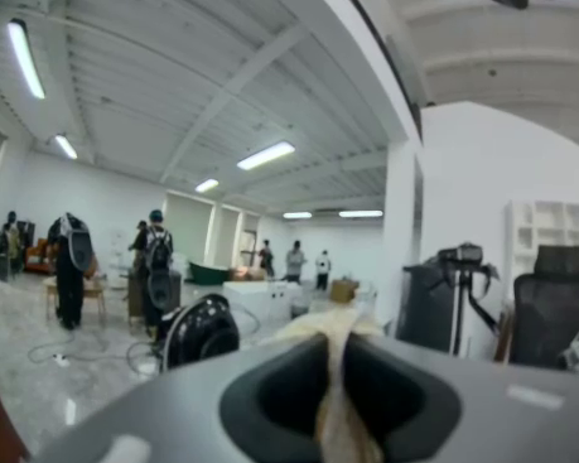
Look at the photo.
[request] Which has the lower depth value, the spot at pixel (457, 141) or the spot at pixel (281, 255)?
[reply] The spot at pixel (457, 141)
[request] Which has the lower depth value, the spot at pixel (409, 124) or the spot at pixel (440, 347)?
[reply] The spot at pixel (440, 347)
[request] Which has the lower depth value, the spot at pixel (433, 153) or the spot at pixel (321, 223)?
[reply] The spot at pixel (433, 153)
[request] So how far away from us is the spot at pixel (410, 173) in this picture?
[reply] 1.68 meters
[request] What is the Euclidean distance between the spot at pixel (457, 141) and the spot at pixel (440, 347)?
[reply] 2.90 meters
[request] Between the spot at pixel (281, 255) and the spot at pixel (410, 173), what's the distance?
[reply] 5.29 meters
